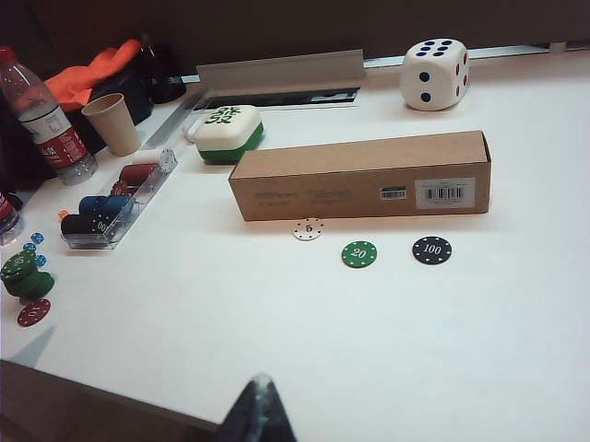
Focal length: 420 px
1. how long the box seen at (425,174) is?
That's around 0.290 m.
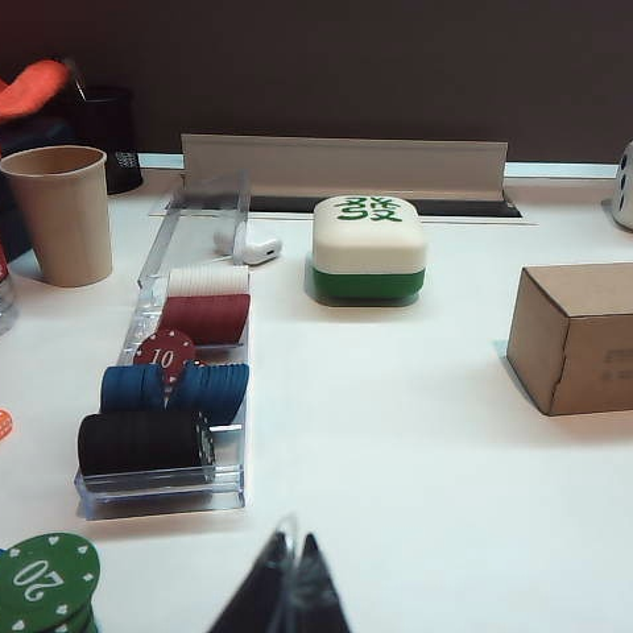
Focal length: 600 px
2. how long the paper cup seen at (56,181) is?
That's around 0.109 m.
